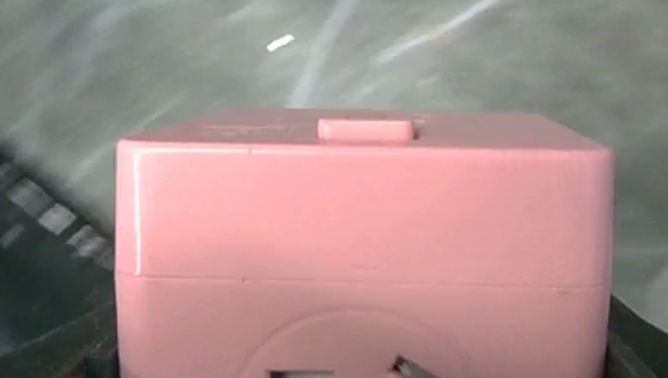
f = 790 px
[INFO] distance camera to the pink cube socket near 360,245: 9.4 centimetres
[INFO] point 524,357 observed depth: 9.3 centimetres
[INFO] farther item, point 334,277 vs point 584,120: point 584,120
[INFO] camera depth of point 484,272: 9.3 centimetres
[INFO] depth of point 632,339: 9.7 centimetres
